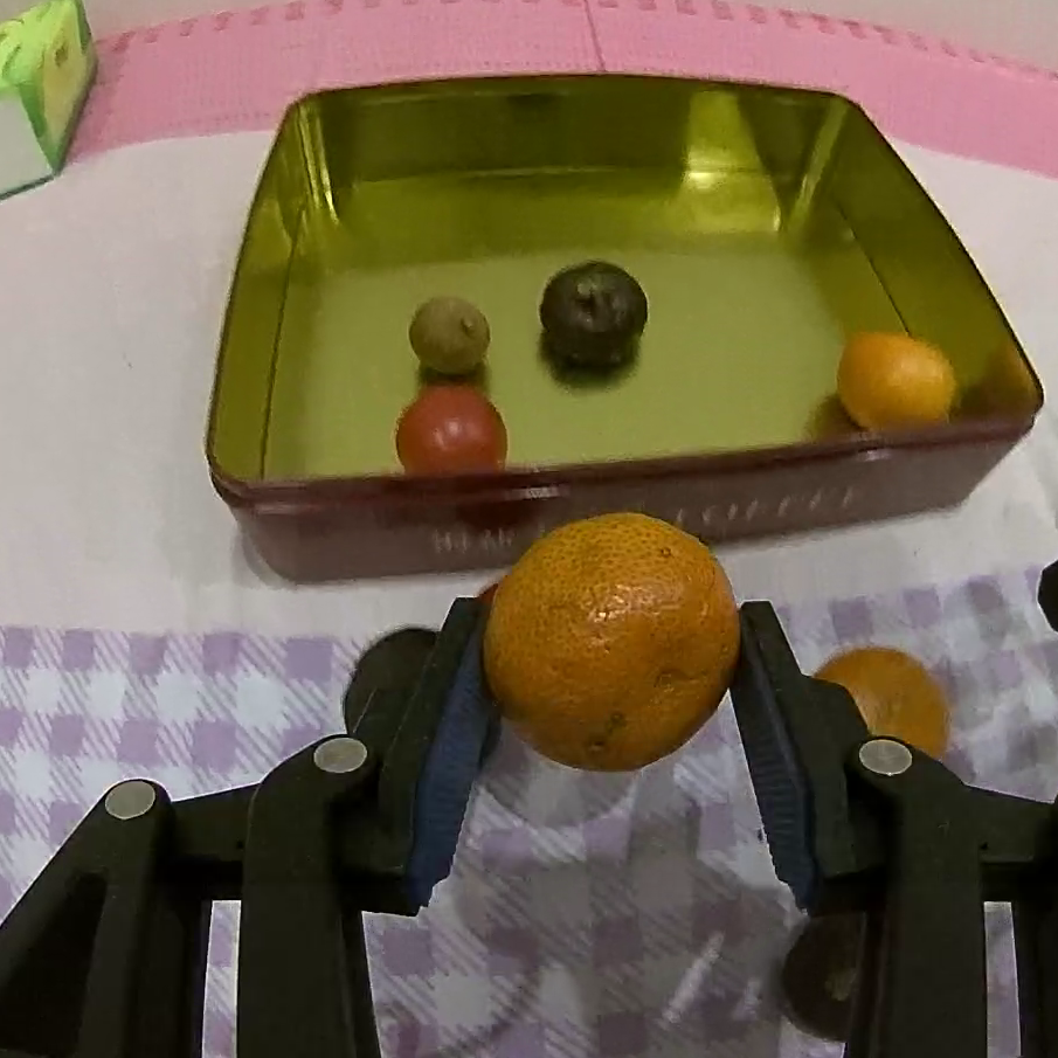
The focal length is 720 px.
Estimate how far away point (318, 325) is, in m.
0.239
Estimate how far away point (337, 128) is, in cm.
25.2
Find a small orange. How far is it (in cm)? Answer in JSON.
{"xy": [896, 380], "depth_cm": 21.3}
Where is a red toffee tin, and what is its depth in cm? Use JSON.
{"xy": [839, 506], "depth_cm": 20.3}
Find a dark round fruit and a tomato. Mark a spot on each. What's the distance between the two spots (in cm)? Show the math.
Dark round fruit: pixel (593, 311), depth ≈ 22.7 cm
Tomato: pixel (450, 431), depth ≈ 18.8 cm
Gap across the image ≈ 5.3 cm
Depth gap = 22.7 - 18.8 = 3.9 cm
Distance = sqrt(gap across the image^2 + depth gap^2) = sqrt(5.3^2 + 3.9^2) = 6.6 cm
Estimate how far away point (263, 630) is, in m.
0.177
